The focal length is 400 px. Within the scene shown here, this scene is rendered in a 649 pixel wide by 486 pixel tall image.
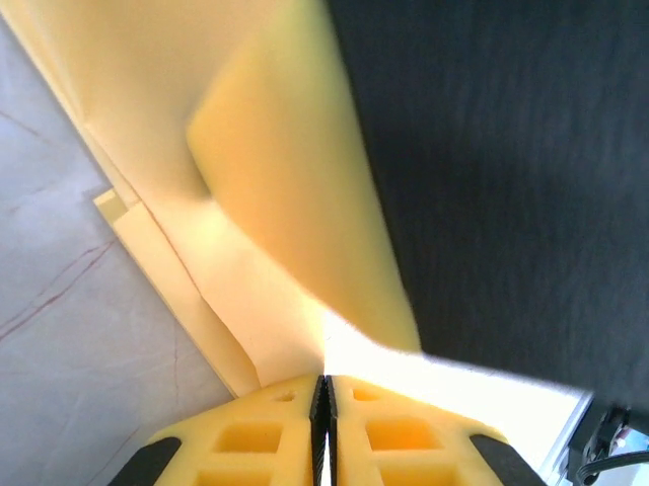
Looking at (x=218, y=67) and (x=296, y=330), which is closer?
(x=218, y=67)

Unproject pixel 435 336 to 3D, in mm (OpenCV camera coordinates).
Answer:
(11, 9, 37)

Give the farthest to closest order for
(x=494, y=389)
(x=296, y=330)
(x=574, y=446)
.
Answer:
1. (x=574, y=446)
2. (x=494, y=389)
3. (x=296, y=330)

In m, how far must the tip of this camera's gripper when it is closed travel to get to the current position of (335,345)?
0.012

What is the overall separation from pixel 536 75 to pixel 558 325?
20 millimetres

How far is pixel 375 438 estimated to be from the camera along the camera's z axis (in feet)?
0.225

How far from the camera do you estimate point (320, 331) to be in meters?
0.090

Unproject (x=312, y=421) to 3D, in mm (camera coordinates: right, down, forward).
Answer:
(-1, 31, 68)

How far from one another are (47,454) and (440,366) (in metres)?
0.113

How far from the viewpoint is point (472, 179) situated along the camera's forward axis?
1.10 inches

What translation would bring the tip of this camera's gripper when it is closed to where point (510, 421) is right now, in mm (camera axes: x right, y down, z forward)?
(97, 55, 107)

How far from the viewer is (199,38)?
5.8cm

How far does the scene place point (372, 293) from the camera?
0.038m

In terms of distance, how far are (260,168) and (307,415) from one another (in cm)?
4.7

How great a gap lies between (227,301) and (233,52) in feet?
0.137

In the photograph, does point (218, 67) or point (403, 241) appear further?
point (218, 67)

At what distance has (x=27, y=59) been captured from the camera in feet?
0.152

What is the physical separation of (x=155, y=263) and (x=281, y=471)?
3.5 centimetres

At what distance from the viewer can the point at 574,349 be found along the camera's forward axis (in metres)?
0.033

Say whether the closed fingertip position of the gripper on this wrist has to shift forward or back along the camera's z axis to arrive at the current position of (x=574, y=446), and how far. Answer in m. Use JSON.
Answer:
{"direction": "forward", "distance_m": 0.210}

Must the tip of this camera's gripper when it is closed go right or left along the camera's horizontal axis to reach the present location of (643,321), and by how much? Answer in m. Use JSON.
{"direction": "right", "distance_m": 0.024}

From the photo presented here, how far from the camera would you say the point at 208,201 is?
65 mm

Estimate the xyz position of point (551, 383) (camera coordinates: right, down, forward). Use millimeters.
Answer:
(21, 13, 36)

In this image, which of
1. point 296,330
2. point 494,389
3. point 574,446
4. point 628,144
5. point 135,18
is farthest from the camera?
point 574,446

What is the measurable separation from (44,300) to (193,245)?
0.071 ft

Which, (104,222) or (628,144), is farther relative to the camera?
(104,222)

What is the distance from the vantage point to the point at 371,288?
0.123 feet
